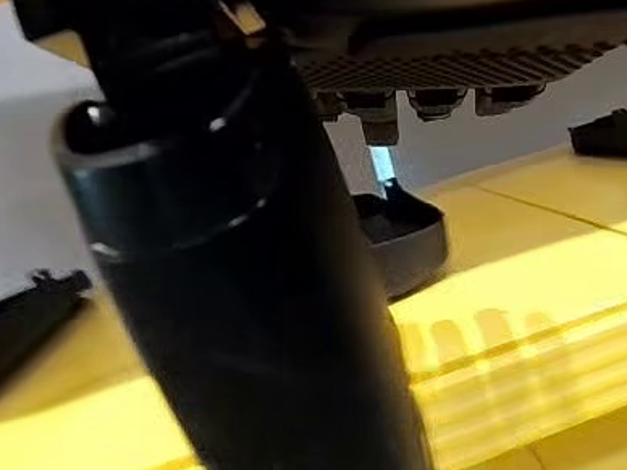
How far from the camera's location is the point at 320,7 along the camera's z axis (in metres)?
0.05

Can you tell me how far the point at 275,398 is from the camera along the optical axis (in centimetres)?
6.5

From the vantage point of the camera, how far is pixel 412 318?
28.7 cm

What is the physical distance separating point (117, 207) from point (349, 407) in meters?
0.04

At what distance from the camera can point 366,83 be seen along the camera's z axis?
0.08m

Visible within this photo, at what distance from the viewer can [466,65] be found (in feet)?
0.23

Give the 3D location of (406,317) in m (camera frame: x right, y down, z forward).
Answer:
(0.056, 0.049, 0.292)

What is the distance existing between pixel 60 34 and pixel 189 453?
0.688 feet

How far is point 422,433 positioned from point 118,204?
69mm

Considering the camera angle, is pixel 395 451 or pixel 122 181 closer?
pixel 122 181

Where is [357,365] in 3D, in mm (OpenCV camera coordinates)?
(6, 18, 67)

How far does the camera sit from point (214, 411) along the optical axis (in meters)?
0.07

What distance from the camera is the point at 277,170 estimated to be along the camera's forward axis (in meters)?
0.06

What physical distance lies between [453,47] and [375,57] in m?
0.01

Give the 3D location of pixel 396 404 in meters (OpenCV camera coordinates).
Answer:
(0.013, 0.026, 0.075)

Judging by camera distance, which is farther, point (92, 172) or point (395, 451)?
point (395, 451)

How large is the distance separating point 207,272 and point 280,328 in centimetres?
1.1

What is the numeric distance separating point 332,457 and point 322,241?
0.104 ft

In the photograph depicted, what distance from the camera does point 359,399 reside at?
0.07m

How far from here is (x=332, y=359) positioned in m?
0.07
